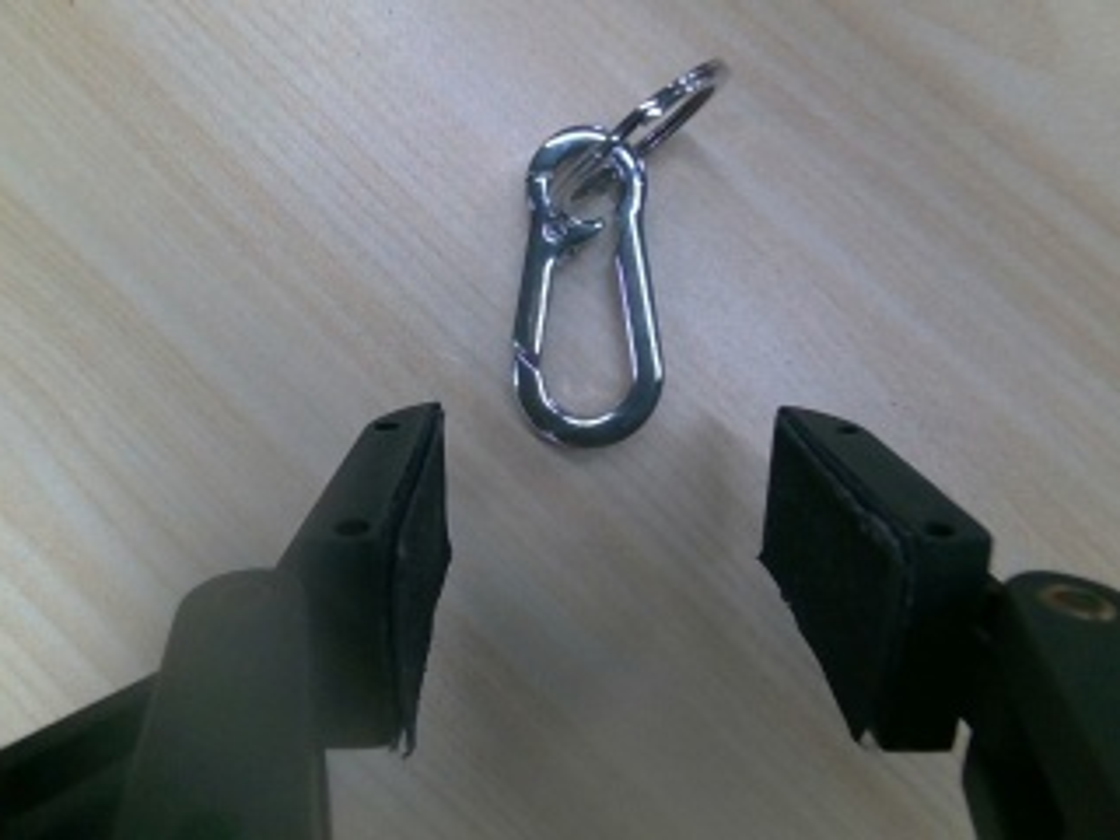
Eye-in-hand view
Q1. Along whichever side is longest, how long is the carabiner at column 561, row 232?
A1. It comes to about 0.051 metres.

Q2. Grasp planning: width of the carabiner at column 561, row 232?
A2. Probably around 0.020 metres.

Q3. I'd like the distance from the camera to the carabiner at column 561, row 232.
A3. Close to 0.120 metres.

